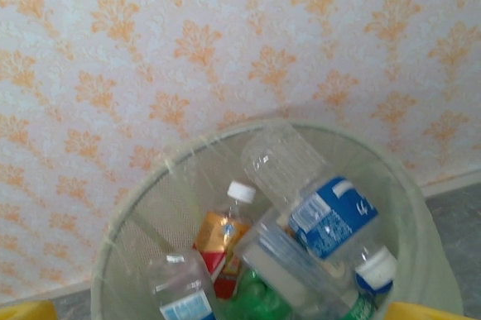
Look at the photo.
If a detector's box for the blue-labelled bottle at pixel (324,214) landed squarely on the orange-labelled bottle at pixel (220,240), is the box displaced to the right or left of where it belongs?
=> left
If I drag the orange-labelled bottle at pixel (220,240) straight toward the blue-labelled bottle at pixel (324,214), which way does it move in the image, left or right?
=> right
